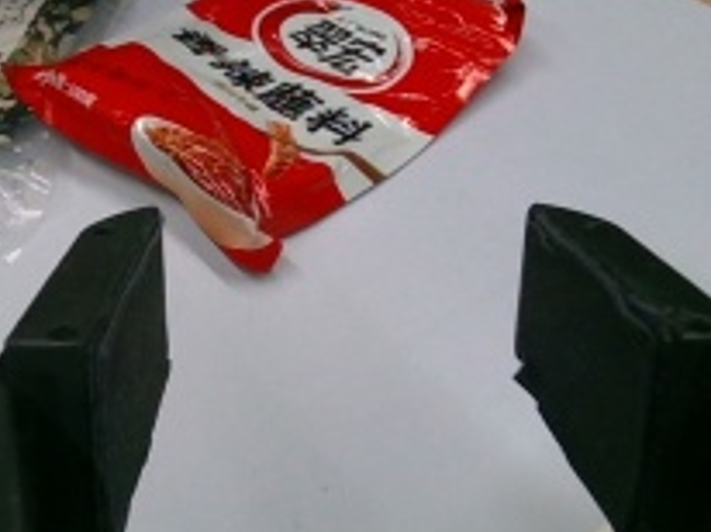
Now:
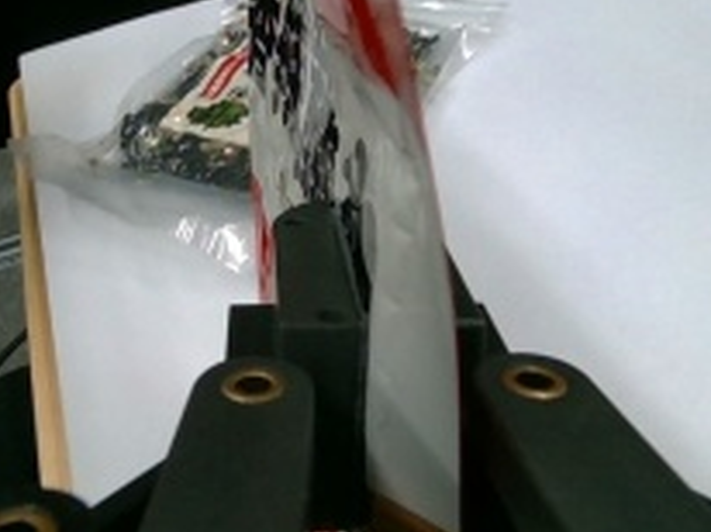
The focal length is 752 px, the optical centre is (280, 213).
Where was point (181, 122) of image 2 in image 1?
out of view
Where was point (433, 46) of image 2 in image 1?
out of view
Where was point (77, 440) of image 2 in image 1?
out of view
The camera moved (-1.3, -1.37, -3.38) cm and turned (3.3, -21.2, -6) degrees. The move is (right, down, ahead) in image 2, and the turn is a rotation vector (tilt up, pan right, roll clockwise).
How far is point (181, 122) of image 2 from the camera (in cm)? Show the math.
Match in image 1: out of view, so can't triangulate
Depth by eye ≈ 42.9 cm
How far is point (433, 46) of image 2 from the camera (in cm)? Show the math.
Match in image 1: out of view, so can't triangulate
Depth by eye ≈ 46.3 cm
